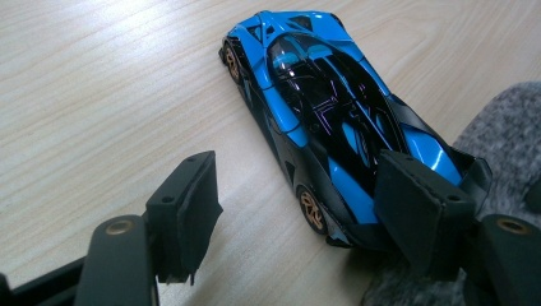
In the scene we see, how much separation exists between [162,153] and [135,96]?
0.129 ft

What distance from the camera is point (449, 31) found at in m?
0.208

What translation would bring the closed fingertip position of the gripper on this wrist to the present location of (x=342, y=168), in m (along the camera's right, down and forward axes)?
(0.016, -0.002, -0.016)

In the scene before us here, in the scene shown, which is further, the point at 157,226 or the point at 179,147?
the point at 179,147

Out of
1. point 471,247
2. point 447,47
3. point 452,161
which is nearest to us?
point 471,247

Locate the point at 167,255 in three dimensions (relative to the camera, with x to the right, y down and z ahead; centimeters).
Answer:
(-2.6, 2.6, 6.9)

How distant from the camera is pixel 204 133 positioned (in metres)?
0.143

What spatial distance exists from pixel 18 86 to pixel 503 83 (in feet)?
0.962

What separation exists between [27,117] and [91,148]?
0.037 meters

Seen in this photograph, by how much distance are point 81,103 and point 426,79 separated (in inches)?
8.09

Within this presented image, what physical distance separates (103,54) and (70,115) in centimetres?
4.4

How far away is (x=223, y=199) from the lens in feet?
0.419

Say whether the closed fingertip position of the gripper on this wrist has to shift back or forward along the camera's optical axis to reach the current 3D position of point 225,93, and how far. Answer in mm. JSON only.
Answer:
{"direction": "forward", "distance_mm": 43}

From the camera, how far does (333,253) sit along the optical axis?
122mm

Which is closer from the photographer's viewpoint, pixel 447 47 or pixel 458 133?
pixel 458 133

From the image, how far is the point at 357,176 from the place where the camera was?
3.81 inches

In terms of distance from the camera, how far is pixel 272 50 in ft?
0.426

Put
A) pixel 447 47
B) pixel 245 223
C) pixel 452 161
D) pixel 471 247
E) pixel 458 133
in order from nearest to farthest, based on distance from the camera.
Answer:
pixel 471 247 → pixel 452 161 → pixel 245 223 → pixel 458 133 → pixel 447 47

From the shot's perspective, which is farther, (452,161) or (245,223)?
(245,223)

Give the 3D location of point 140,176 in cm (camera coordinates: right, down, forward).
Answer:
(-6.0, 1.1, 12.8)

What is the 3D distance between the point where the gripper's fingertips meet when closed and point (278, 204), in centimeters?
2.4

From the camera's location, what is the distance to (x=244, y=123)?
149mm

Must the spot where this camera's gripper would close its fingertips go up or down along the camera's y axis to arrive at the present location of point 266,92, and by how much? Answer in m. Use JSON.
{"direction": "up", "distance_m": 0.033}

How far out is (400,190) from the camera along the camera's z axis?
0.080 m

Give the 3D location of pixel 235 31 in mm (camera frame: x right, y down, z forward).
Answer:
(-19, -64, 145)

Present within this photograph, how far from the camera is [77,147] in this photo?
5.17 inches
